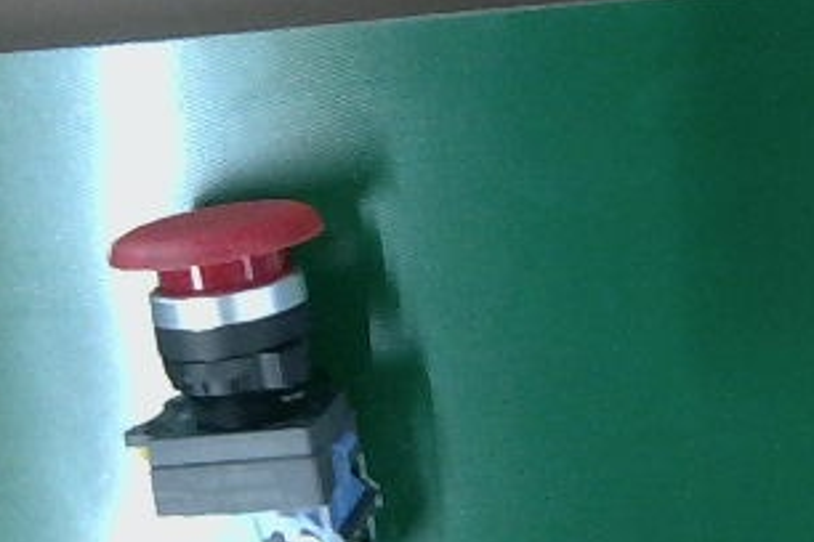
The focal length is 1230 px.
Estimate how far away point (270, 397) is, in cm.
23.2
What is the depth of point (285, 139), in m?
0.244
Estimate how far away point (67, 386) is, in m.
0.257
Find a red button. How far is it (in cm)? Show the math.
Position in the image: (222, 245)
Endpoints: (110, 258), (306, 240)
Apparent span = sqrt((306 - 110)**2 + (258 - 240)**2) = 197 px
Actual span ~ 3.5 cm
Depth = focal length * actual span / apparent span = 1230 * 3.5 / 197 = 21.9 cm
